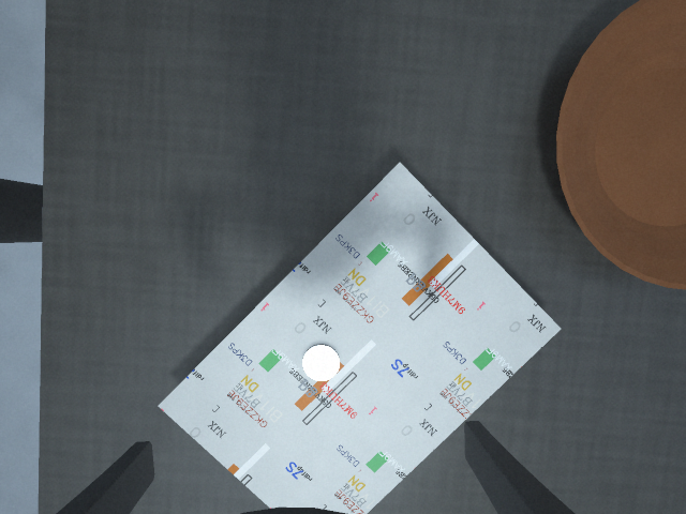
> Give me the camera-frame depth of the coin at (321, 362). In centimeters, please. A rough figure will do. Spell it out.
eighteen centimetres
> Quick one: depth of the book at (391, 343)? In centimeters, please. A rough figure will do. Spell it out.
eighteen centimetres
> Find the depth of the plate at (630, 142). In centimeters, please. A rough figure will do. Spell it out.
nineteen centimetres
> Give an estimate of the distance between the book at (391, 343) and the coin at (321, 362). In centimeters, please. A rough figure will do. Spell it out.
four centimetres
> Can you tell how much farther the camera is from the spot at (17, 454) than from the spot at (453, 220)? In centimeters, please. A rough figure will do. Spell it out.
eighty-seven centimetres
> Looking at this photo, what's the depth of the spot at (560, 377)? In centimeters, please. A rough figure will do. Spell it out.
twenty-one centimetres
